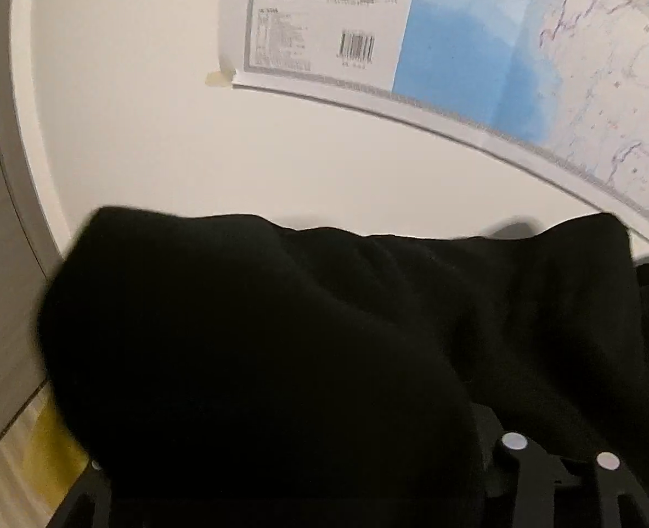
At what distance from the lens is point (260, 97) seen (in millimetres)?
264

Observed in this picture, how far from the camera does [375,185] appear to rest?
0.259 metres

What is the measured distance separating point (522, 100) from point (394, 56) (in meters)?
0.089

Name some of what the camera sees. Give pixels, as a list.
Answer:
- black garment [299,354]

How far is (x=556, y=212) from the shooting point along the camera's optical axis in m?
0.192

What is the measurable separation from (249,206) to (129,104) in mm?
239

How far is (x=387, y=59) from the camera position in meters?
0.197

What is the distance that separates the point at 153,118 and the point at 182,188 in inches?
3.85

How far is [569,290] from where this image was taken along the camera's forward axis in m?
0.117

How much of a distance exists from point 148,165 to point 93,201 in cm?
29.0

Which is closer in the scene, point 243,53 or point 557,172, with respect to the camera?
point 557,172

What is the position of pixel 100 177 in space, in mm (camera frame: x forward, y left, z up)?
(498, 405, 163)

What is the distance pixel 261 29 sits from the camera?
0.739 ft

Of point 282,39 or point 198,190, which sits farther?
point 198,190

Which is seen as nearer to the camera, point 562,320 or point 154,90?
point 562,320

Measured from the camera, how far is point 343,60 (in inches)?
8.39

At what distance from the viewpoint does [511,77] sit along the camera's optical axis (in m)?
0.163

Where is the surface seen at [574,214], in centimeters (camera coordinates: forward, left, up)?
(18.4, -17.1, 3.8)
